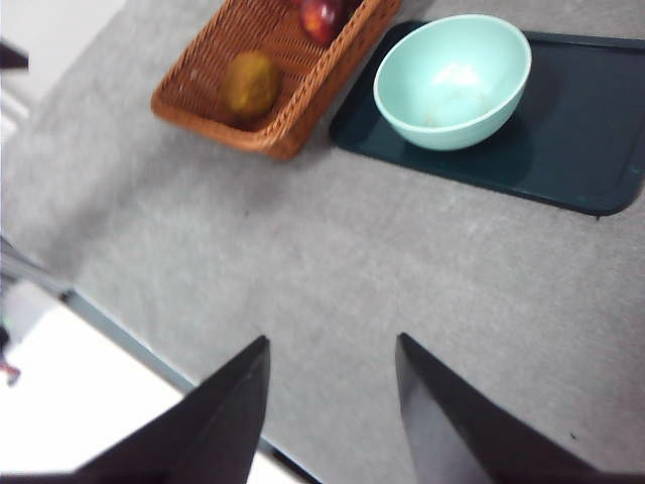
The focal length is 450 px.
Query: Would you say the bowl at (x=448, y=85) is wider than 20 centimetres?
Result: No
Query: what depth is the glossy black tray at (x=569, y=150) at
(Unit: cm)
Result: 35.3 centimetres
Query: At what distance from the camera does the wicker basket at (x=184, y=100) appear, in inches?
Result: 20.2 inches
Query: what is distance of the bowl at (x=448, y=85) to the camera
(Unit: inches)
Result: 16.4 inches
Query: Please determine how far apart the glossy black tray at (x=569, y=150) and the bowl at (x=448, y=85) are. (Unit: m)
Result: 0.123 metres
